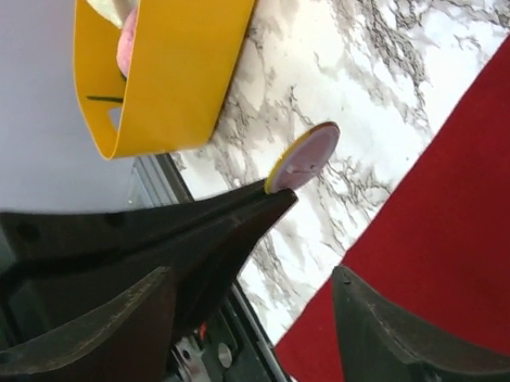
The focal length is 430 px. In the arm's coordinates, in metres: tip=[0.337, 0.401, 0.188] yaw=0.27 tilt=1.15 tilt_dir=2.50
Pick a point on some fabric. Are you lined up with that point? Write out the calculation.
Fabric: at (489, 242)
Where the gripper would land, going straight down: (489, 238)
Gap right in the picture ~ 0.000 m
Gap up in the picture ~ -0.002 m
Picture right, in the arm's axes = (cos(yaw), sin(yaw)) = (cos(0.27), sin(0.27)) = (0.964, 0.267)
Picture up, in the arm's axes = (-sin(yaw), cos(yaw)) = (-0.267, 0.964)
Move = gap right * picture right + gap up * picture up = 0.000 * (0.964, 0.267) + (-0.002) * (-0.267, 0.964) = (0.001, -0.002) m
New position = tip + move = (0.337, 0.401) + (0.001, -0.002) = (0.338, 0.399) m
Length of the move = sqrt(0.001**2 + (-0.002)**2) = 0.002 m
Lined up (within 0.02 m)? 0.002 < 0.02, so yes
